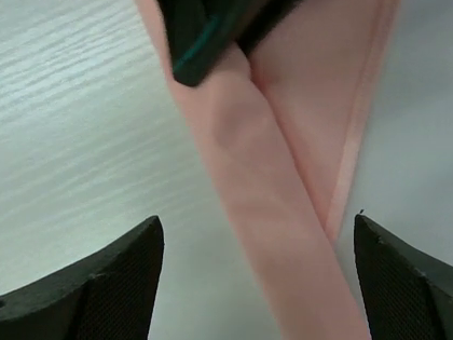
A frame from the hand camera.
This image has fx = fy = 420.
- Give the depth of the pink cloth at 276,118 relative to the camera. Measure in inches.
- approx. 7.9in
- How far apart sideways are the gripper tips and the pink cloth at 276,118, and in what direction, in inches?
- right 0.4in
